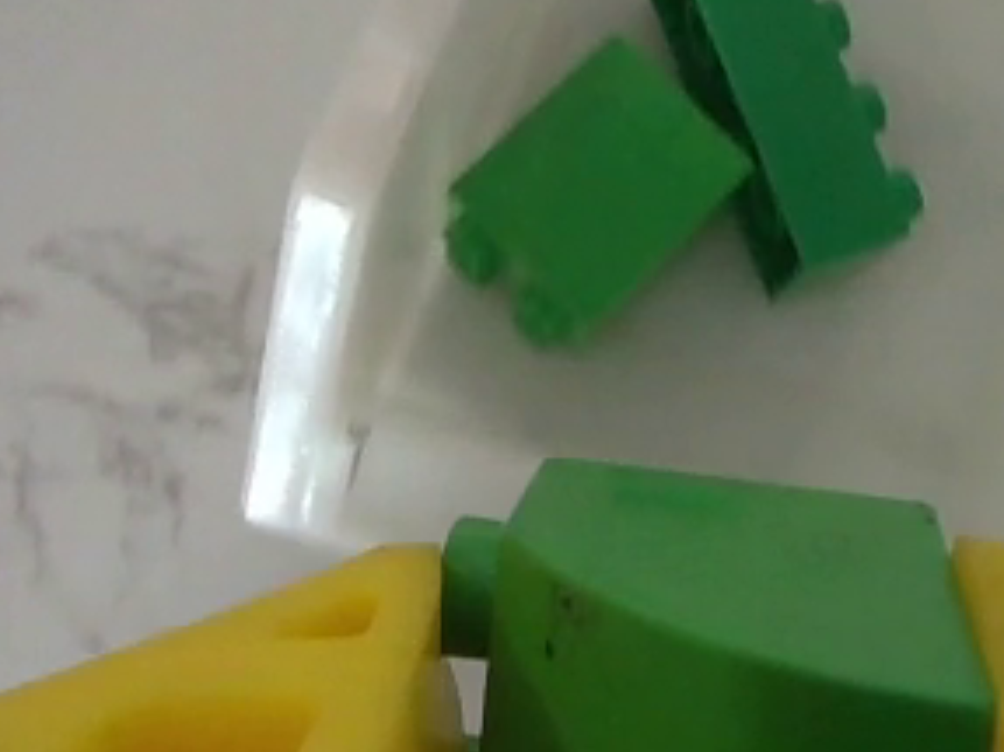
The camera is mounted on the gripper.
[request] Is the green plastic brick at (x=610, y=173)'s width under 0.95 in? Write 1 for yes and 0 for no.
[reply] 0
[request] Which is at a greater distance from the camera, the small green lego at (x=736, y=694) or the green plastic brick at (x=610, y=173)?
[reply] the green plastic brick
